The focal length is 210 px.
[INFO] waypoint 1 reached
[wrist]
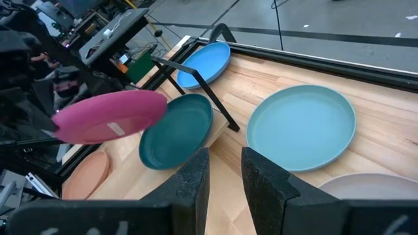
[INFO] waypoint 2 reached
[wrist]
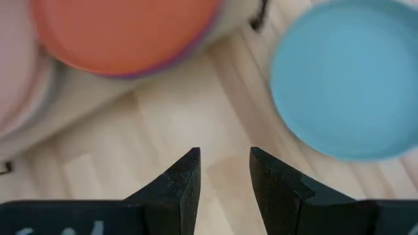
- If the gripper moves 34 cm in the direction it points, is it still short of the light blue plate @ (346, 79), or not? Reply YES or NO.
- NO
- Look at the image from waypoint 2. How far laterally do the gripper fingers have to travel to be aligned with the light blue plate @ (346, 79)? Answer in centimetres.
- 15.8 cm right
